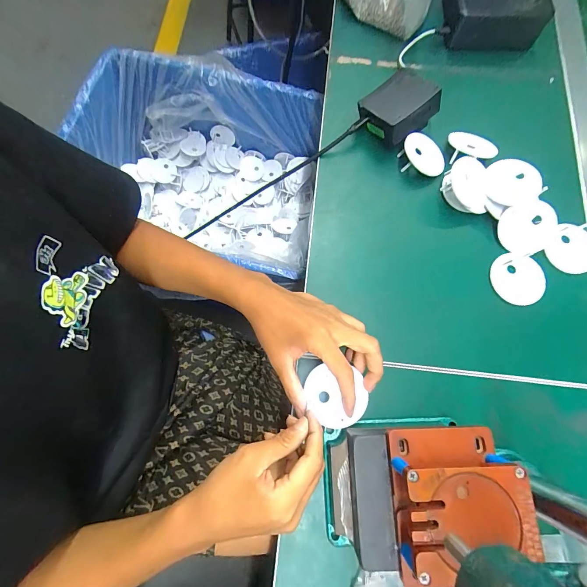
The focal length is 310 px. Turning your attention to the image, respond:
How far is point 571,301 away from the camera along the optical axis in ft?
1.191

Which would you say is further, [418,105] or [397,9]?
[397,9]

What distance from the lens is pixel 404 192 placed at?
0.400 metres

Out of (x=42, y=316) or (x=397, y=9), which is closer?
(x=42, y=316)

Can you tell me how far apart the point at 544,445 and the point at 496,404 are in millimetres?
60

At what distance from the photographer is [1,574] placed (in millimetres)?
229

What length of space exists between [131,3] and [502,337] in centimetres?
98.0

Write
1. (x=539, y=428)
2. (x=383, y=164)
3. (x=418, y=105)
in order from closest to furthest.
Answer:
(x=539, y=428)
(x=418, y=105)
(x=383, y=164)

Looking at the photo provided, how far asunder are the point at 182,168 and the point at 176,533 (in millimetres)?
759

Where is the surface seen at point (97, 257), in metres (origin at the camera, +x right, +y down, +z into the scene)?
(-0.169, -0.031, 0.267)

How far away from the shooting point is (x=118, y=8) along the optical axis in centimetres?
72.2

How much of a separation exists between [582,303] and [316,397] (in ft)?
1.098

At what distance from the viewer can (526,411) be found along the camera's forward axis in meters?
0.330

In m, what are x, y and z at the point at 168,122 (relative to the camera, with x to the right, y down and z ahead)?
(-0.287, -0.394, 0.713)

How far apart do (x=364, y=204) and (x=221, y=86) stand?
1.418 feet

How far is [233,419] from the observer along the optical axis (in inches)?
18.30

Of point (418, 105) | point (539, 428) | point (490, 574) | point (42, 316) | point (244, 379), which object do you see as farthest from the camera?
point (244, 379)

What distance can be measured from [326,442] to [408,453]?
0.084 m

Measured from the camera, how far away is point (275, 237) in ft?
2.368

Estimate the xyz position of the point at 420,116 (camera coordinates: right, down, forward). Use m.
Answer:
(0.156, -0.218, 0.381)

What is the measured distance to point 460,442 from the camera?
25.9 cm

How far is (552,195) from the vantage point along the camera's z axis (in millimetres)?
506

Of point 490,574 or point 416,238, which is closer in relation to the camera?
point 490,574
